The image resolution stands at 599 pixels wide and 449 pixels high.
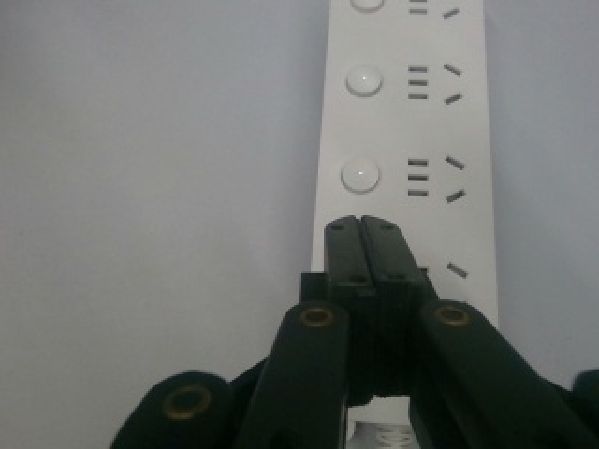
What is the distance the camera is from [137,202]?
0.195m

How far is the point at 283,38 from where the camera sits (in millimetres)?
214

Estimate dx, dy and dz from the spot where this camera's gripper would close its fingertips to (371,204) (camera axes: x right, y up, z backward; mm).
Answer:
(14, 16, -41)

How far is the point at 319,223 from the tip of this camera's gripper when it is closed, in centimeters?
4.2

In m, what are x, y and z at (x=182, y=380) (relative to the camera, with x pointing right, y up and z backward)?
(-0.017, -0.023, -0.060)

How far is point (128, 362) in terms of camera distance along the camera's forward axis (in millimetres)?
175

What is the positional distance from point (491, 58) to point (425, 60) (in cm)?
5.8

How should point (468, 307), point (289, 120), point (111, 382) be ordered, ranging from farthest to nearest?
point (289, 120) → point (111, 382) → point (468, 307)

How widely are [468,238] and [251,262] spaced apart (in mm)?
91

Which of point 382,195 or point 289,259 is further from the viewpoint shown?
point 289,259

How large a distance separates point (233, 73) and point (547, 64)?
159mm

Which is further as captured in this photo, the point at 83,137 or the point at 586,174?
the point at 83,137

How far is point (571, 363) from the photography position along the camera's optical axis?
160 mm

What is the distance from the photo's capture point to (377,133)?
0.160 meters

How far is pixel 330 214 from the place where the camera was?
15.3cm

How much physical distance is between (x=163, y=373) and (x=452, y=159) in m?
0.146

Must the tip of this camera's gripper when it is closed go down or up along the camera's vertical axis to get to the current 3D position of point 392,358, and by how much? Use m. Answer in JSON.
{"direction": "down", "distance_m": 0.018}

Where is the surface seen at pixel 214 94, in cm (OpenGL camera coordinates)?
(-4.3, 6.6, -20.8)

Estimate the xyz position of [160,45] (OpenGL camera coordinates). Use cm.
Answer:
(-7.4, 9.5, -21.9)

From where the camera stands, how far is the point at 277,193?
0.625 feet

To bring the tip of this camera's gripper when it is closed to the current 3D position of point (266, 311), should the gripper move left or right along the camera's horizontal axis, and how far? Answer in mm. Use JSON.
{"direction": "left", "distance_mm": 27}

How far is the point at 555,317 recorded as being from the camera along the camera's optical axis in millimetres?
165

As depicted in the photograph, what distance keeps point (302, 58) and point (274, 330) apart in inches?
5.37

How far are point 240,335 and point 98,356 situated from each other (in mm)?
62

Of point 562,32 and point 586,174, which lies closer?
point 586,174

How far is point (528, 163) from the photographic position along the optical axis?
0.605 feet

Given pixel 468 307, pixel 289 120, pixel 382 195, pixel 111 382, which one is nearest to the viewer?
pixel 468 307
